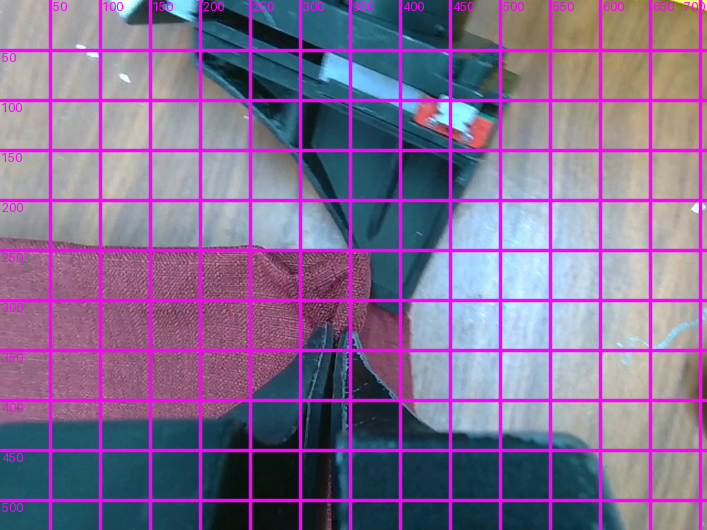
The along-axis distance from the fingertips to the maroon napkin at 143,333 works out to 2.0 cm.
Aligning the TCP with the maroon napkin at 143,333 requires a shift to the left.
